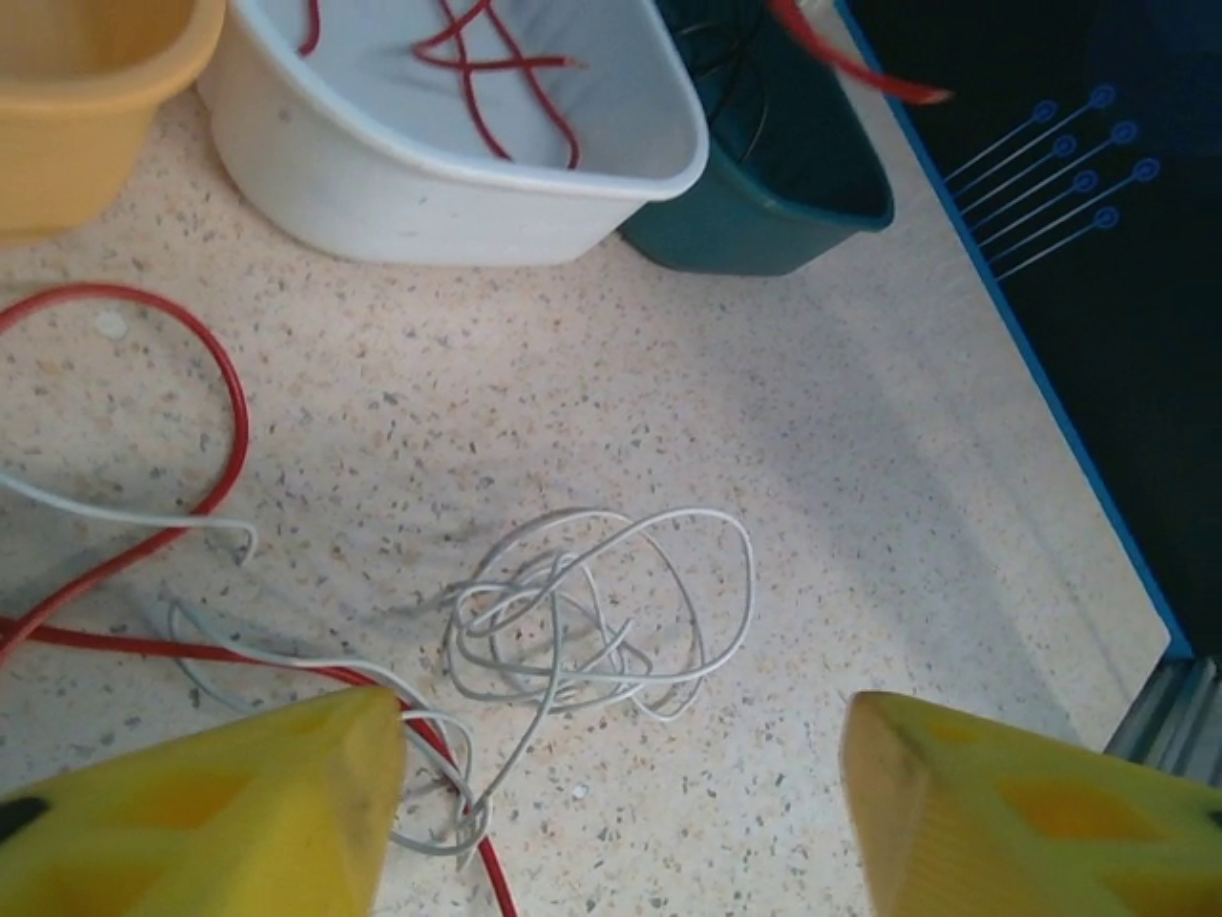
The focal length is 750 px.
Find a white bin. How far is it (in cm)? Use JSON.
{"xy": [350, 142], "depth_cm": 17.8}
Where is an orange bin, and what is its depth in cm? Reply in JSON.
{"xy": [100, 94], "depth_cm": 13.3}
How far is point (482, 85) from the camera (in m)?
0.301
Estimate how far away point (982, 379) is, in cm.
53.9
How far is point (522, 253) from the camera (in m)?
0.251
